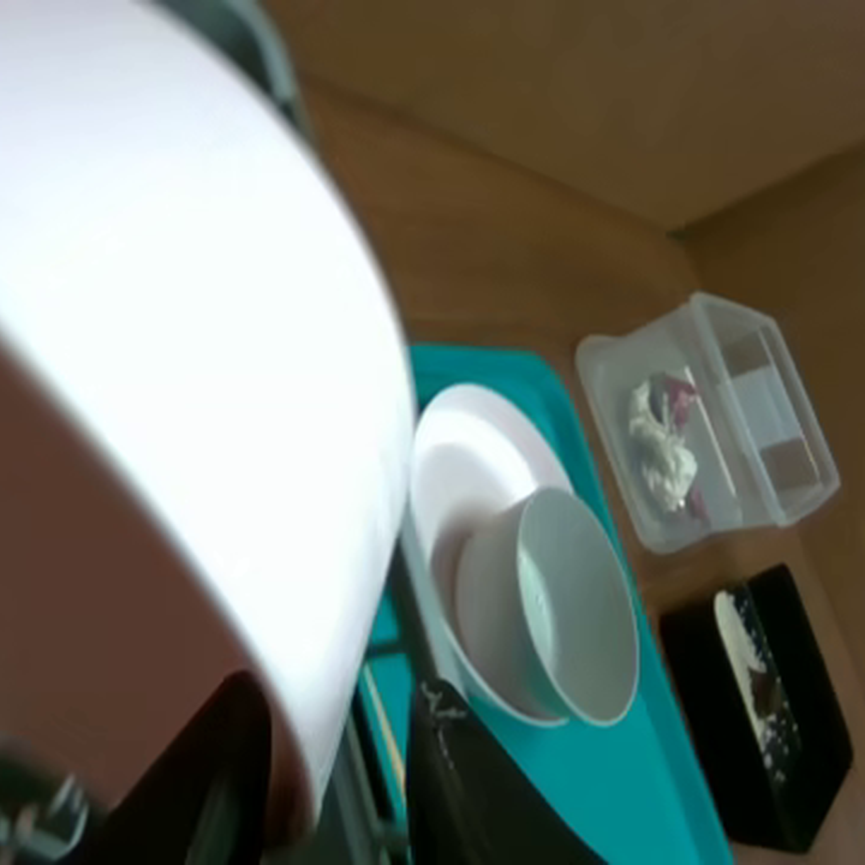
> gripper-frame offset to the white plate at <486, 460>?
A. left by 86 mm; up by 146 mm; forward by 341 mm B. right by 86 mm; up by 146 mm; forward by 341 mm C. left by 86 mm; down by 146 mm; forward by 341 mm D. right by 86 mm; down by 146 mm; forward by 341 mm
D.
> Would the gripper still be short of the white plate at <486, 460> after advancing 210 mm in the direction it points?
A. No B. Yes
B.
